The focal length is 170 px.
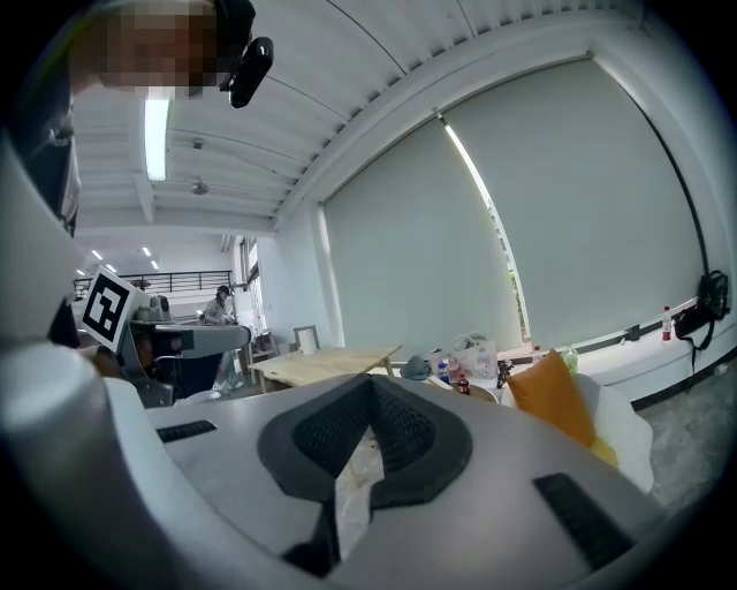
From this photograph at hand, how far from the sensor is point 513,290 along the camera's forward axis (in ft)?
3.344

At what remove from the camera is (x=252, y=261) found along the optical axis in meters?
5.546

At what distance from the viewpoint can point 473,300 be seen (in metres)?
1.194

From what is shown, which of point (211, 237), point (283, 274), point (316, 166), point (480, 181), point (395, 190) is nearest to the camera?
point (480, 181)

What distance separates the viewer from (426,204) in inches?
53.18

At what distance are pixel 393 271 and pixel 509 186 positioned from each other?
116.2 centimetres

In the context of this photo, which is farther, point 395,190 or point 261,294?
point 261,294

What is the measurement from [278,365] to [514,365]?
192.4cm

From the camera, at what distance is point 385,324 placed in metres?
1.730

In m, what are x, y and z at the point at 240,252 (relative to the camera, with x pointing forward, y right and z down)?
(6.860, -6.062, -1.717)

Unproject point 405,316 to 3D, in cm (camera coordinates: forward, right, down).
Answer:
(157.5, 31.3, 23.9)

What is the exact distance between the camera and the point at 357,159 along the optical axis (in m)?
1.666

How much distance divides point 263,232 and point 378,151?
2.360 meters

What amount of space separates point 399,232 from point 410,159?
0.710 metres

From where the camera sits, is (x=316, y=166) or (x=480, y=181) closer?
(x=480, y=181)

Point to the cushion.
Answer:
[552, 393]

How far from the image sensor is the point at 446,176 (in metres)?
1.214

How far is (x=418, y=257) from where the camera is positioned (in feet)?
4.760
